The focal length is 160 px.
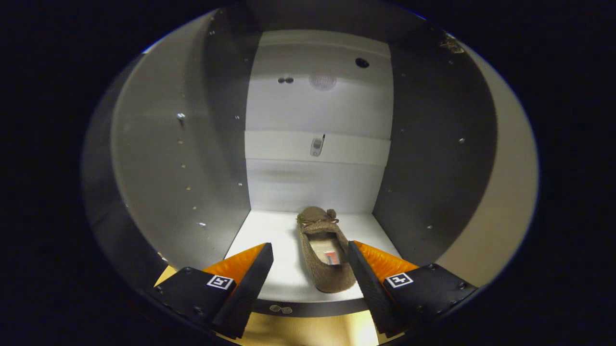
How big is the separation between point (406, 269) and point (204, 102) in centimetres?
28.9

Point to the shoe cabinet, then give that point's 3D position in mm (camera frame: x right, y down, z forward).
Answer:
(318, 119), at (13, -147, 317)

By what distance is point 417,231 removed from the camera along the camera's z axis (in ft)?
0.716

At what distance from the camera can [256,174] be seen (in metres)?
0.358

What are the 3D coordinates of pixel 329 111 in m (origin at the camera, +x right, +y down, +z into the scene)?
(0.039, -0.168, 0.312)

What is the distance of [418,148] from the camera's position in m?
0.235

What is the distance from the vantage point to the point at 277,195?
38.3cm

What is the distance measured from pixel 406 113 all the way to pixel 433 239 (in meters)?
0.280

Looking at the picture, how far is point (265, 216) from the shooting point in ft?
1.230

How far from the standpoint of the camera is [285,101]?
0.979ft

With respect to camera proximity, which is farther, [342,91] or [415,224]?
[342,91]

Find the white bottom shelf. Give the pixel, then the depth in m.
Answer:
(283, 256), 0.247 m

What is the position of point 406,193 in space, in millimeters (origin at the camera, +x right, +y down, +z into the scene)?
(186, 32, 270)

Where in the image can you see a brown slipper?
(323, 250)

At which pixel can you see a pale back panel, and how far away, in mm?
(288, 183), 370 mm

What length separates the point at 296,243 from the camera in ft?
0.943

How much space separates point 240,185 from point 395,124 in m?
0.387

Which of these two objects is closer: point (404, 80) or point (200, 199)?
point (200, 199)

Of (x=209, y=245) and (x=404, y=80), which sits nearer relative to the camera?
(x=209, y=245)

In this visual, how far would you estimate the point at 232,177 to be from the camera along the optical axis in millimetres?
280

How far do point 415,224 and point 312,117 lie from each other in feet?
1.044

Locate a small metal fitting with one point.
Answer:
[316,145]
